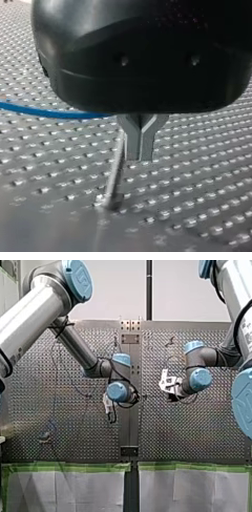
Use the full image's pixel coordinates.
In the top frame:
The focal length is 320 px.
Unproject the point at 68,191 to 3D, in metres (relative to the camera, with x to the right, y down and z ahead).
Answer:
(-0.043, 0.049, 0.237)

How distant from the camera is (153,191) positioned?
0.26 m

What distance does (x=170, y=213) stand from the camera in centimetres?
24.3

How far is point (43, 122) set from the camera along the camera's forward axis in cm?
31.8

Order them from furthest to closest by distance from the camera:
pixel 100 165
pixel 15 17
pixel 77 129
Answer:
pixel 15 17 → pixel 77 129 → pixel 100 165

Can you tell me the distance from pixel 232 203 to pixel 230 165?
0.190ft

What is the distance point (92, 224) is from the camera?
215 mm

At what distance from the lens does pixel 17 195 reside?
22.1cm

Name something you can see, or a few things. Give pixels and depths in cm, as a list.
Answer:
- thin post (116, 174): 22.6 cm

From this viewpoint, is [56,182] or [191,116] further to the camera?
[191,116]

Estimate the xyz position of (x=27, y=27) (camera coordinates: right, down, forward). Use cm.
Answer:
(-18.6, -18.6, 60.7)

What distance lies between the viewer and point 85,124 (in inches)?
13.12

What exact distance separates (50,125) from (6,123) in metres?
0.04

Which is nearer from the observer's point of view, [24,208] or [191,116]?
[24,208]

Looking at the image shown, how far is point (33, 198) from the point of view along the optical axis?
0.22 metres

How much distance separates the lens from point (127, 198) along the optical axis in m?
0.25

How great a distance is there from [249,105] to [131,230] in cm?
34.8

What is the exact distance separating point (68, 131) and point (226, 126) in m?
0.20
